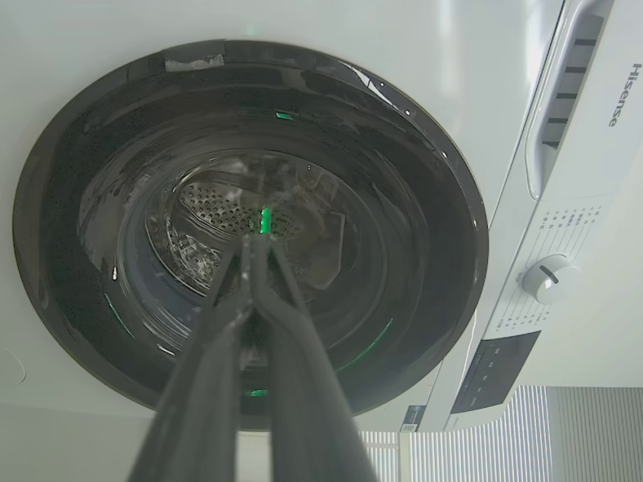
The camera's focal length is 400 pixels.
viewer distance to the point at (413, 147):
37.5 centimeters
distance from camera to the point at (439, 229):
42.4 centimeters
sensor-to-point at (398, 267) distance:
46.3 centimeters
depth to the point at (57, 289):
43.9 centimeters
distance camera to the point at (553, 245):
50.9 centimeters
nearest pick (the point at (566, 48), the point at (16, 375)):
the point at (566, 48)
